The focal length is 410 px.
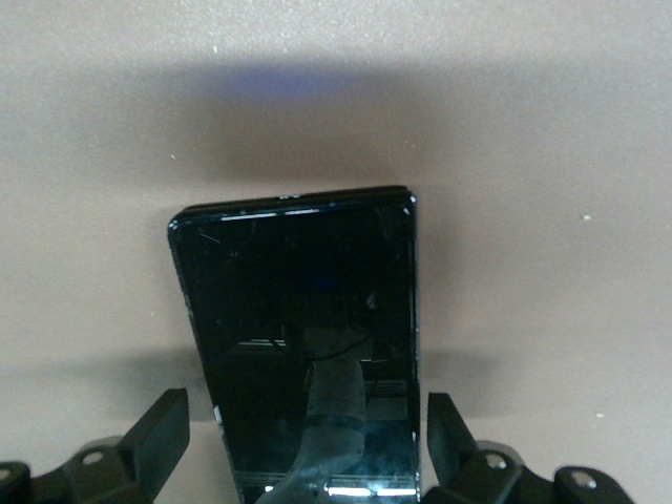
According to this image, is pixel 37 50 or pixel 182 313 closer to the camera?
pixel 37 50

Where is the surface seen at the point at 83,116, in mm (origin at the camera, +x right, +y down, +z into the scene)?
(-70, -38, 111)

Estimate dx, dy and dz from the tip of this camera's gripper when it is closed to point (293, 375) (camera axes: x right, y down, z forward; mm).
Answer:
(-4, -20, -30)

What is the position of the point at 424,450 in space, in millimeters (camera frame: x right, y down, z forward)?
(35, 80, 165)

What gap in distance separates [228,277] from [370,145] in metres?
0.057

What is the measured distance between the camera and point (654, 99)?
0.368 ft

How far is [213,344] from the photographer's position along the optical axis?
13.0cm

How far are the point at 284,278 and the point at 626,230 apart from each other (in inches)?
4.28

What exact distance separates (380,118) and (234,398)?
0.103 meters

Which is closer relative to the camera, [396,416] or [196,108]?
[196,108]

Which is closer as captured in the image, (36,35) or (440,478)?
(36,35)

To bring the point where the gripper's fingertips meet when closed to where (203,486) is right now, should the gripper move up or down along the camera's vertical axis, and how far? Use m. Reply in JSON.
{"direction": "down", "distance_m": 0.039}

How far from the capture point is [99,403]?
15.2 cm

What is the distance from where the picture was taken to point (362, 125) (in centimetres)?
11.3

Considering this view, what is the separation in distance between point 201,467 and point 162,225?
0.106 m

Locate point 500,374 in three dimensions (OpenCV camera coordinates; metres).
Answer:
(0.060, 0.045, 0.150)

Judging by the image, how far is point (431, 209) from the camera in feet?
0.406

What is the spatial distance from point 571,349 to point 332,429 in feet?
0.296

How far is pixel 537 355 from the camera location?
0.147m

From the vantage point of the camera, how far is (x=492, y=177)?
0.394 feet

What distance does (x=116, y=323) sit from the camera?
138 mm

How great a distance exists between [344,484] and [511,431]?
0.228 feet

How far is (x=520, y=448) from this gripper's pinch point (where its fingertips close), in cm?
8.8

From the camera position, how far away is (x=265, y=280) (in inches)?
4.78

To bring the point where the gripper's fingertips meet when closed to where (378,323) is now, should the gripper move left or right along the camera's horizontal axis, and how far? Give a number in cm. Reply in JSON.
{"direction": "right", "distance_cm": 2.3}
